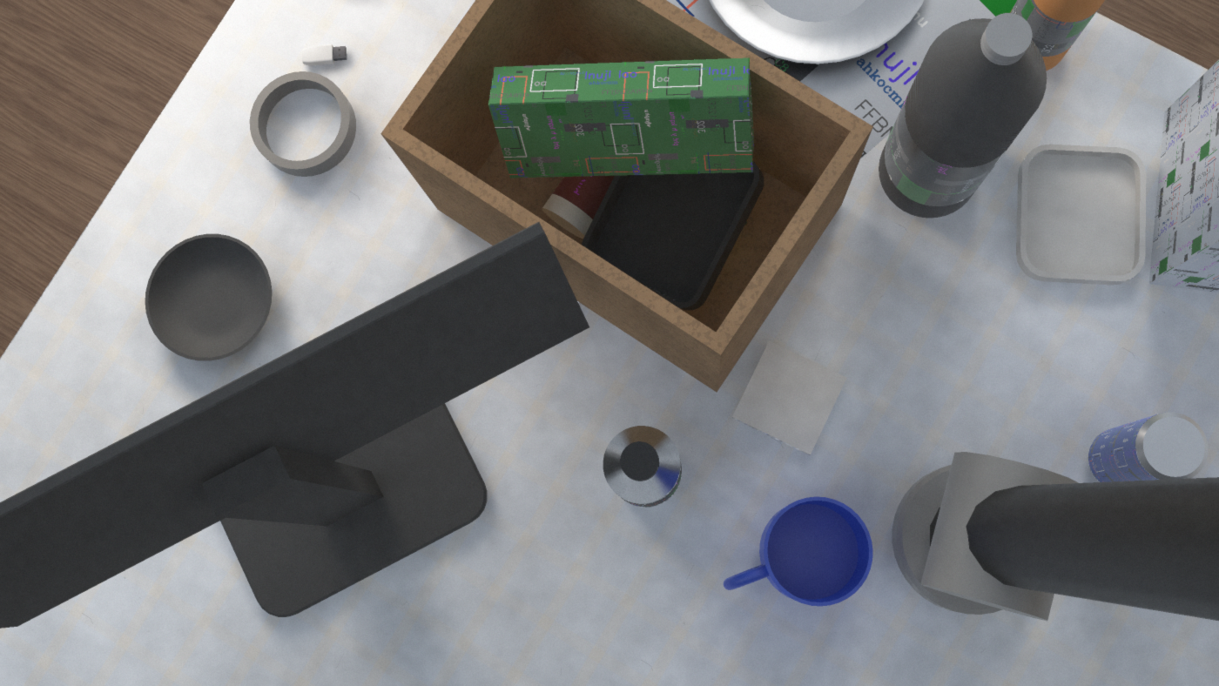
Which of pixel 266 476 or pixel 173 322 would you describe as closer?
pixel 266 476

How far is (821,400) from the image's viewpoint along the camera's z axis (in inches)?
45.34

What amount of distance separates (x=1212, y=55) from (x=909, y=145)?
1145 millimetres

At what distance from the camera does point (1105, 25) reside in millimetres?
1197

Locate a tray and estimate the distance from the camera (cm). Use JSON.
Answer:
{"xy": [674, 229], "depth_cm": 114.2}

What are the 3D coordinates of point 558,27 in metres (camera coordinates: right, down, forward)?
(-0.044, -0.276, 1.174)

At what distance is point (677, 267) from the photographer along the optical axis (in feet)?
3.741

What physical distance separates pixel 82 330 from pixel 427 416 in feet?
1.080

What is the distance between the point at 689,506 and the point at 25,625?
58.9cm

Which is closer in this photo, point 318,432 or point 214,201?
point 318,432

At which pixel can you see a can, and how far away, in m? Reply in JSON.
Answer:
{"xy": [1149, 450], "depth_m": 1.005}

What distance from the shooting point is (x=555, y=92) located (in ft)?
3.246

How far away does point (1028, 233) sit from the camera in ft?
3.835

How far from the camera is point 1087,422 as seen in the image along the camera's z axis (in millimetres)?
1143

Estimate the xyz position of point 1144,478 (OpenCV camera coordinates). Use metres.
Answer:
(0.409, 0.103, 1.027)

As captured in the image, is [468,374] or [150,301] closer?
[468,374]

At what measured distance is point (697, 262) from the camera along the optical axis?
113.7cm

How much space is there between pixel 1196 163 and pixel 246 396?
2.510 ft

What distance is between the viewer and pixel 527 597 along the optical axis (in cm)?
115.1
